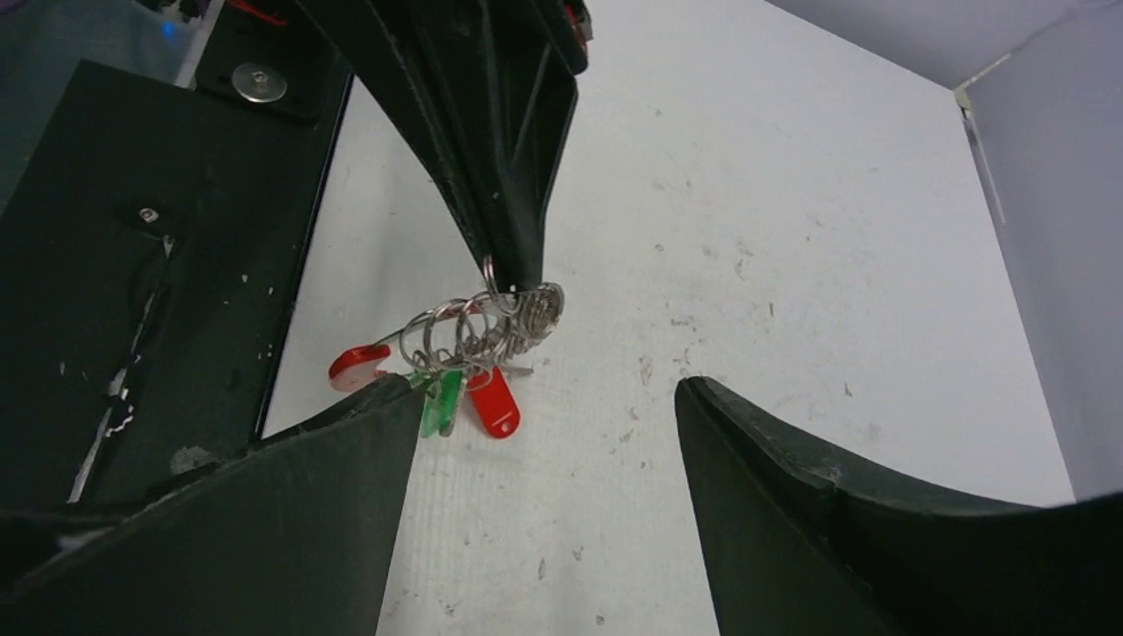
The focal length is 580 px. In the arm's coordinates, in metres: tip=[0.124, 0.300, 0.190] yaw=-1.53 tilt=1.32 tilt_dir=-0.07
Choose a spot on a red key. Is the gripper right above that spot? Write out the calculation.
Red key: pixel (489, 394)
Spot straight below the gripper: (412, 484)
Gap right in the picture ~ 0.036 m
Gap up in the picture ~ 0.051 m
Picture right, in the arm's axes = (cos(yaw), sin(yaw)) = (cos(-1.53), sin(-1.53)) = (0.041, -0.999)
Picture up, in the arm's axes = (-sin(yaw), cos(yaw)) = (0.999, 0.041)
Move = gap right * picture right + gap up * picture up = 0.036 * (0.041, -0.999) + 0.051 * (0.999, 0.041) = (0.052, -0.034) m
Goal = tip + move = (0.124, 0.300) + (0.052, -0.034) = (0.176, 0.266) m
Length of the move = sqrt(0.052**2 + (-0.034)**2) = 0.062 m
Lined up (within 0.02 m)? 0.062 >= 0.02, so no
